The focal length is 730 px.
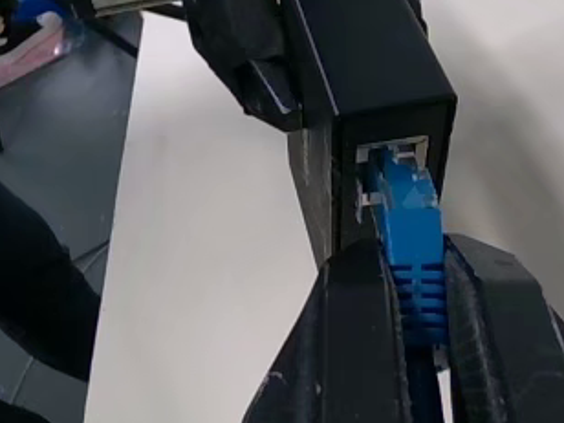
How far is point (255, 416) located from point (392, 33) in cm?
5.9

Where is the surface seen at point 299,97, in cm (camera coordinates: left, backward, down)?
(-0.3, -11.1, -1.7)

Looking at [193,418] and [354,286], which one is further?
[193,418]

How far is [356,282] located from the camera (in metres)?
0.079

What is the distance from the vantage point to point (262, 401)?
0.069 m

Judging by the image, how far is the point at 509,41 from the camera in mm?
294

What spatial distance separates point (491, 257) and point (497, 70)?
0.218m

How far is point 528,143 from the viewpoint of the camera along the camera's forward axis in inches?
9.98

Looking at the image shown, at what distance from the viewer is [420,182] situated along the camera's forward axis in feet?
0.295

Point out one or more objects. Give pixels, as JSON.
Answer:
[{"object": "still-seated blue Ethernet cable", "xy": [403, 211]}]

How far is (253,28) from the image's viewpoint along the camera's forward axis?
0.392ft

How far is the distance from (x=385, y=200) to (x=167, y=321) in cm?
20.3

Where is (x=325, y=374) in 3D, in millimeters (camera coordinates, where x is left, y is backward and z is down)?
(-4, -67, 15)

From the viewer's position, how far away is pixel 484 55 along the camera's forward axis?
0.967 ft

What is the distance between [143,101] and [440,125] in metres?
0.319

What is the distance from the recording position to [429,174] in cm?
9.8
